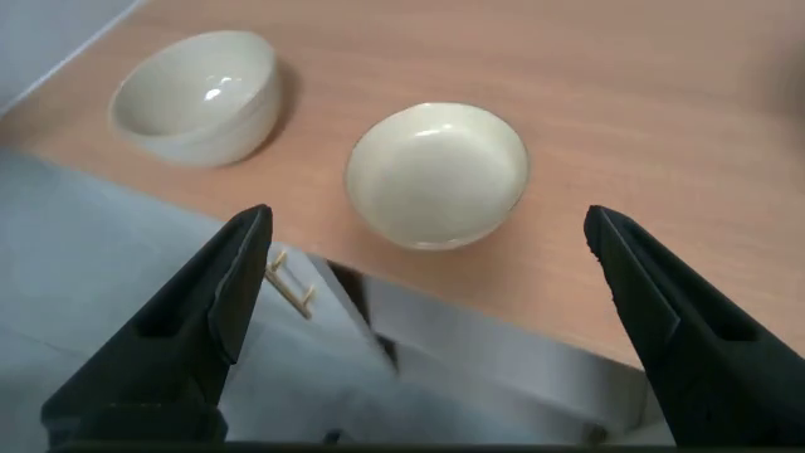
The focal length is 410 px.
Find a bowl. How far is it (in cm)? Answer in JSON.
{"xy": [196, 96], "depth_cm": 41.0}
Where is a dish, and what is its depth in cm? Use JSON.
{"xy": [438, 173], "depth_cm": 33.9}
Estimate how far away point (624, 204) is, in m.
0.300
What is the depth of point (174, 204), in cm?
35.4
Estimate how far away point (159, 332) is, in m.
0.079
